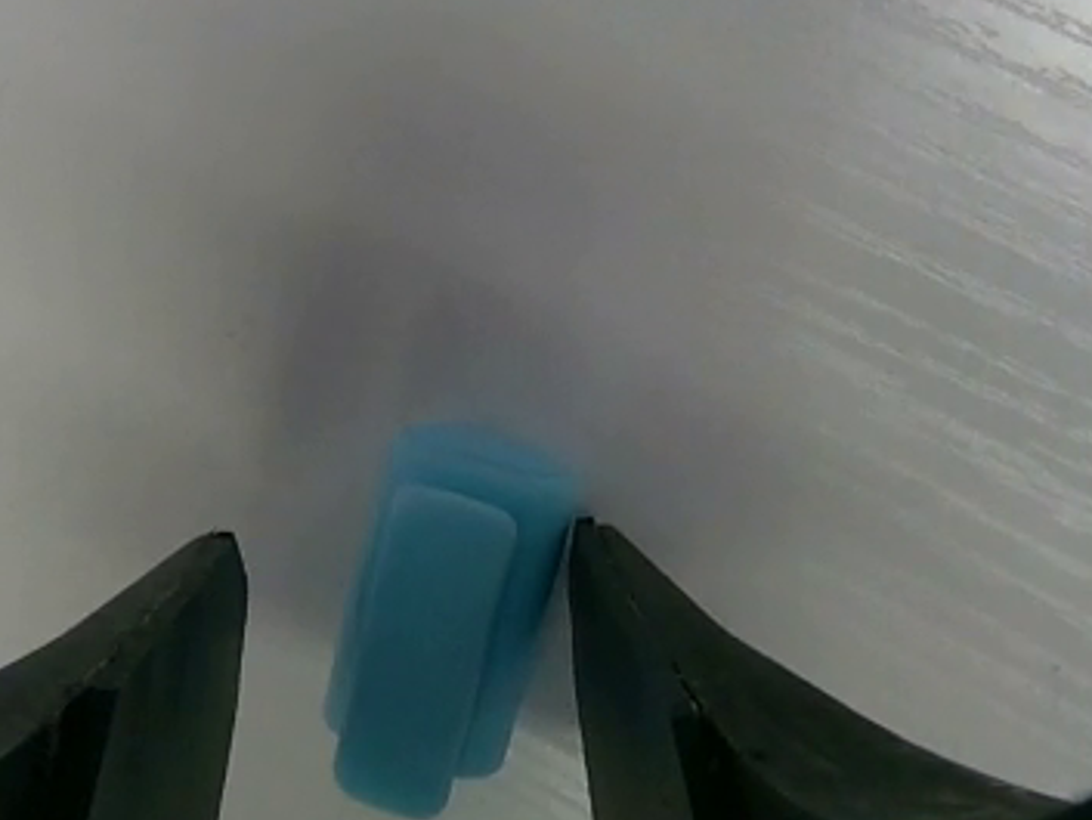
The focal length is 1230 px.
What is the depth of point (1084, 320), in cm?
13.0
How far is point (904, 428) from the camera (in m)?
0.137
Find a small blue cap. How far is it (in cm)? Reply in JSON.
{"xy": [474, 521], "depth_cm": 14.0}
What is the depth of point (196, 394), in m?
0.156
